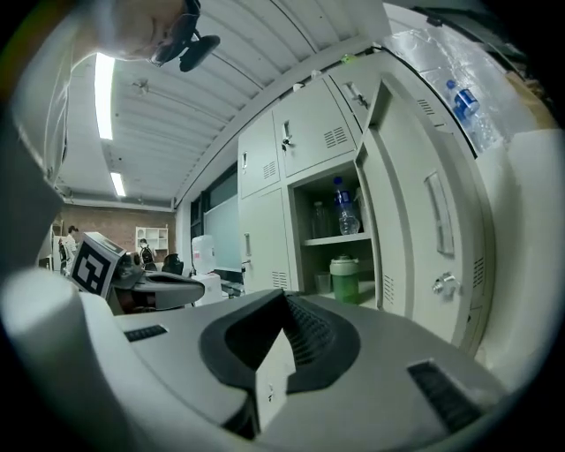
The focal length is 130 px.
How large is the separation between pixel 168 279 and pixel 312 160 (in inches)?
18.90

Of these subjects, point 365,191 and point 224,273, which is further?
point 224,273

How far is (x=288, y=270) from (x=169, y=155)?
9.336 feet

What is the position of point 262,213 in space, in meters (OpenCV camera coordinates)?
(-0.083, -0.051, 0.545)

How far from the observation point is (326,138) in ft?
1.254

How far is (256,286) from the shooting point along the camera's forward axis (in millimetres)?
554

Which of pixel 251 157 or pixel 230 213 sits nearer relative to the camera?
pixel 251 157

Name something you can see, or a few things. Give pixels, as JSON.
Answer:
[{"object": "swung-out door", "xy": [415, 221]}]

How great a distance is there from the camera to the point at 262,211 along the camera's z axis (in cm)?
54.6

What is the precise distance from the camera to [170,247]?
3.275m

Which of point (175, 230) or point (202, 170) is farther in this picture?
point (175, 230)

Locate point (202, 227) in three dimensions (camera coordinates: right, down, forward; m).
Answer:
(-1.796, 0.042, 2.729)

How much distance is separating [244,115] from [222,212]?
1.567 m

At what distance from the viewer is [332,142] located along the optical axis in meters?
0.369

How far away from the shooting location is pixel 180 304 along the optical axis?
0.477ft

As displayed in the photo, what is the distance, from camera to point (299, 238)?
0.474 metres

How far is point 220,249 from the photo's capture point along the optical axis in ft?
7.364

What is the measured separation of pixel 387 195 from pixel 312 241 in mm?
290
